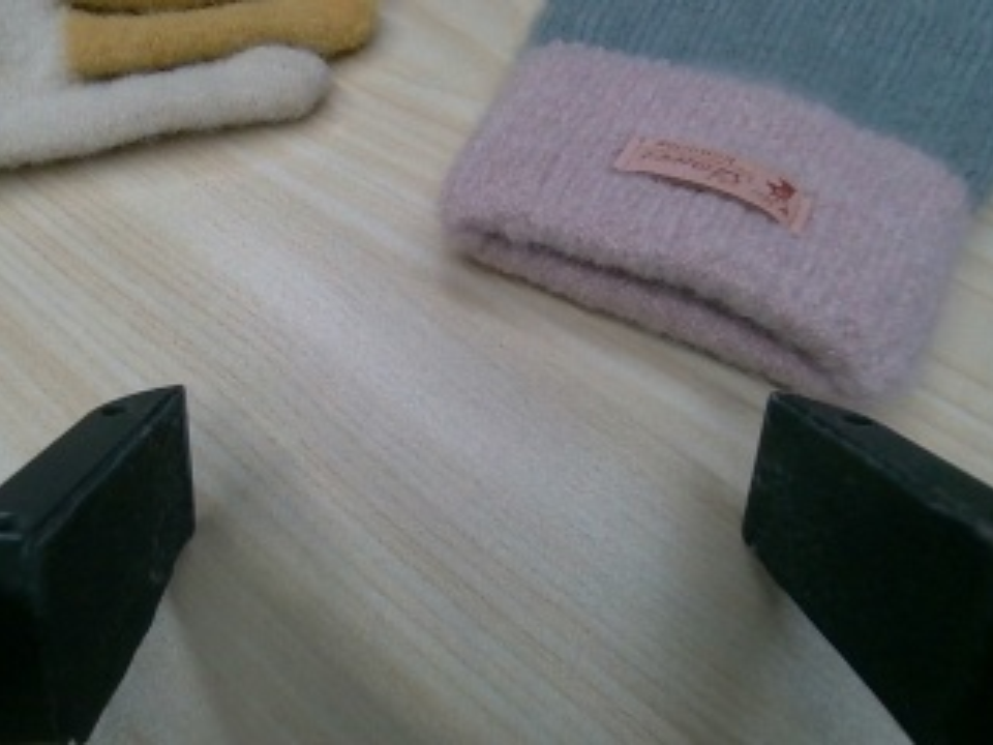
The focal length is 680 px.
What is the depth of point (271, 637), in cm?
9.4
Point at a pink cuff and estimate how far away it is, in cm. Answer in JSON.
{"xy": [811, 302], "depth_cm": 9.9}
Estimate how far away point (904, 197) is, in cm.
11.1
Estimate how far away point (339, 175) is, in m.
0.135
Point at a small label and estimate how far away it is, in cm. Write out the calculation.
Pixel: (696, 166)
Edge pixels: (629, 145), (809, 211)
Apparent span = √((809 − 629)² + (211 − 145)²) = 192 px
Physical span ≈ 3.1 cm
Distance from the camera = focal length × physical span ÷ apparent span = 680 × 3.1 ÷ 192 = 11.0 cm
